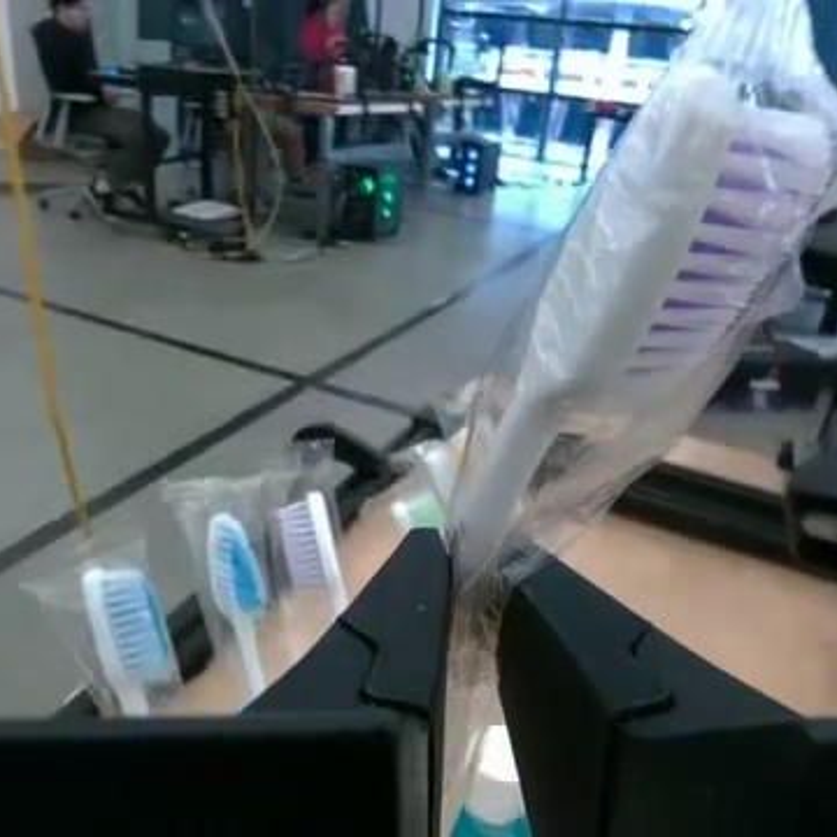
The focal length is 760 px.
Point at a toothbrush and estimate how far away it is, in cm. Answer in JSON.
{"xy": [129, 628], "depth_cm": 18.5}
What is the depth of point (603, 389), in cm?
8.4
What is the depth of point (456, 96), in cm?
521.0
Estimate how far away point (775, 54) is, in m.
0.081
